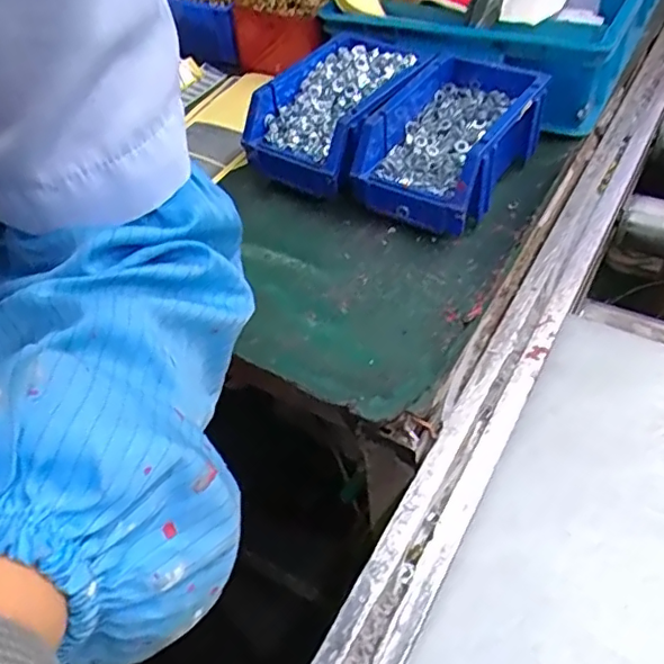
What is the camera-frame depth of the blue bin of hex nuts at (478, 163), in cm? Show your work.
Opposite edges: (475, 60), (427, 231)
Physical size across the view ~ 14.7 cm
Apparent size = sqrt((475 - 427)**2 + (231 - 60)**2) = 178 px
Focal length ~ 630 px
Depth = focal length * physical size / apparent size = 630 * 14.7 / 178 = 52.0 cm
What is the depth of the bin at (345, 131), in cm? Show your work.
Opposite edges: (372, 38), (270, 180)
Physical size across the view ~ 15.5 cm
Apparent size = sqrt((372 - 270)**2 + (180 - 38)**2) = 175 px
Depth = focal length * physical size / apparent size = 630 * 15.5 / 175 = 55.8 cm
